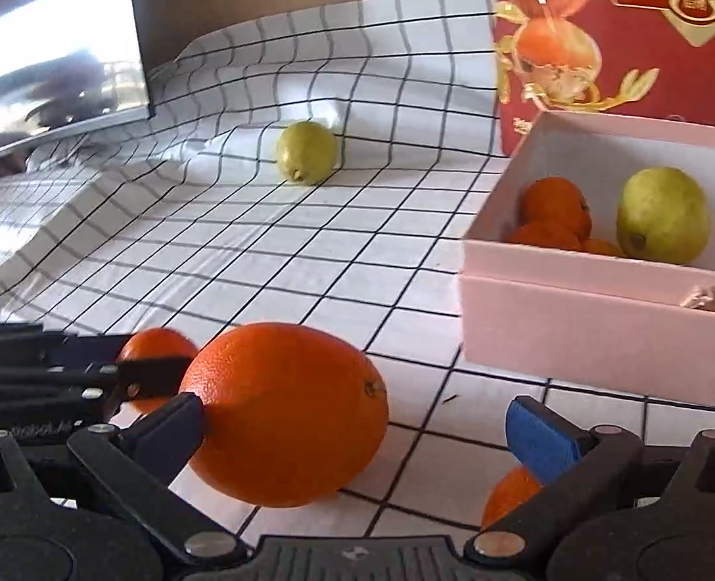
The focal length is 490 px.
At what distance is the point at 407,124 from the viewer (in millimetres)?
450

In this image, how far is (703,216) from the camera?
21.3cm

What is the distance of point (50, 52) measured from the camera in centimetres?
52.5

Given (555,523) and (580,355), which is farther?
(580,355)

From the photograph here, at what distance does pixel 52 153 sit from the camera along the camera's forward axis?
717mm

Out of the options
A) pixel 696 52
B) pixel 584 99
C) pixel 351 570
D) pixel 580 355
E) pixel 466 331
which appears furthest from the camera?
pixel 584 99

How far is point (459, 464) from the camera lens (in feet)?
0.608

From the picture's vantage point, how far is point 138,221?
0.479 metres

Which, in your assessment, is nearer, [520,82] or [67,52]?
[520,82]

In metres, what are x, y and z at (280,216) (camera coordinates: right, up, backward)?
(-0.065, 0.063, -0.410)

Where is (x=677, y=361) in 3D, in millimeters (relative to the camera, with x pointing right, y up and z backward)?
(132, -30, -169)

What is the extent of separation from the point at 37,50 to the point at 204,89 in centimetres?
29.3

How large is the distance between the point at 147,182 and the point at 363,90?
10.52 inches

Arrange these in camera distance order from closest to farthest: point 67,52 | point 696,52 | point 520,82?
1. point 696,52
2. point 520,82
3. point 67,52

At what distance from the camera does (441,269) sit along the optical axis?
30.2 cm

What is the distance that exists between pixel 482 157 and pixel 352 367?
0.349m

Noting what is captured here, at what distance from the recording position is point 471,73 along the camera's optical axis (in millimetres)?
447

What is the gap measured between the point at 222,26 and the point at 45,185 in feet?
1.041

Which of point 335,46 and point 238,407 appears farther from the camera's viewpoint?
point 335,46

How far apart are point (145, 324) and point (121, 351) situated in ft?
0.328

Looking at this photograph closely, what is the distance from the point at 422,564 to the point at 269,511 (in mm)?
147

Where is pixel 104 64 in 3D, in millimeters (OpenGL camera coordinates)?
(-305, 271, -488)

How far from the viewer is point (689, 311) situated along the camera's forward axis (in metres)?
0.155
